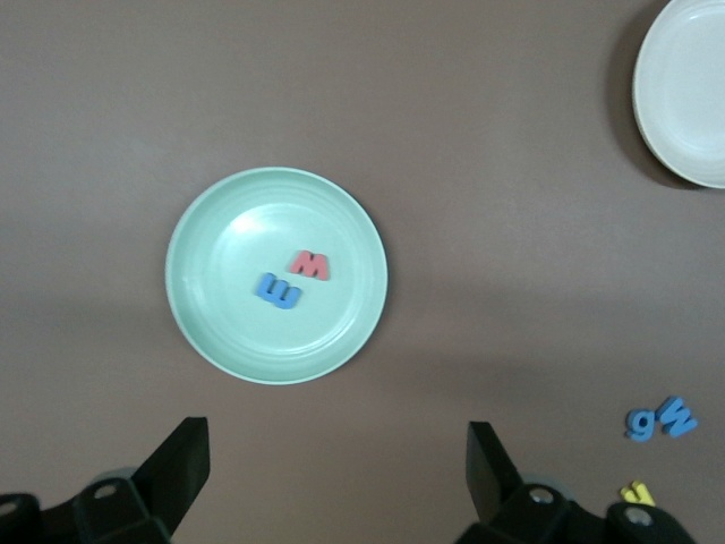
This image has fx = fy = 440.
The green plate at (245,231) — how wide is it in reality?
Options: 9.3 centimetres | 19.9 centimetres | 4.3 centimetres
19.9 centimetres
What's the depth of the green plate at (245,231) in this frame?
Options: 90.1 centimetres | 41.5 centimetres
41.5 centimetres
